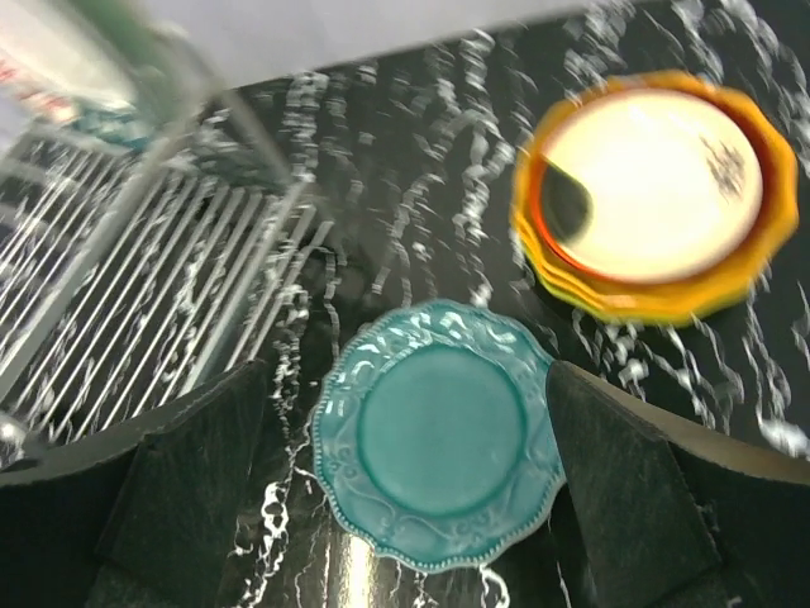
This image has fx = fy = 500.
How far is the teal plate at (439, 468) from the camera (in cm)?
37.9
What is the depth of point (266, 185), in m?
0.463
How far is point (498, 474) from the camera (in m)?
0.372
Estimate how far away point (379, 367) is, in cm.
42.5
